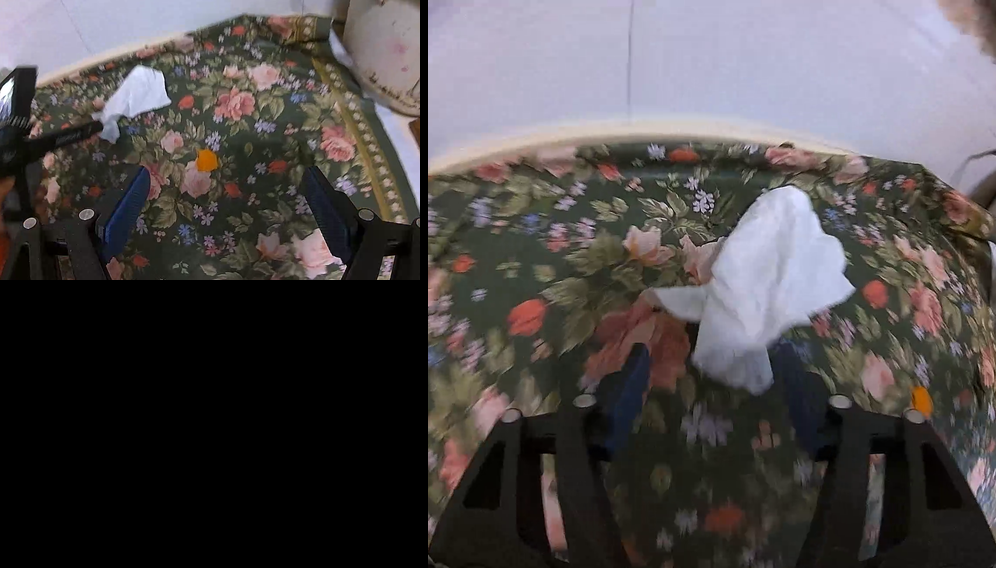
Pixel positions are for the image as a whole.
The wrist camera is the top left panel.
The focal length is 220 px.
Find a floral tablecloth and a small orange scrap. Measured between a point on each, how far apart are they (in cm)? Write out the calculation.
Floral tablecloth: at (266, 126), depth ≈ 29.5 cm
Small orange scrap: at (206, 160), depth ≈ 27.8 cm
Offset in the image plane ≈ 9.1 cm
Depth offset = 29.5 − 27.8 = 1.7 cm
Distance = √(offset in the image plane² + depth offset²) = √(9.1² + 1.7²) = 9.3 cm
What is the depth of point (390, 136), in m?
0.253
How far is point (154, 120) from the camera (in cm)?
32.8
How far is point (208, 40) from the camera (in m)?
0.390
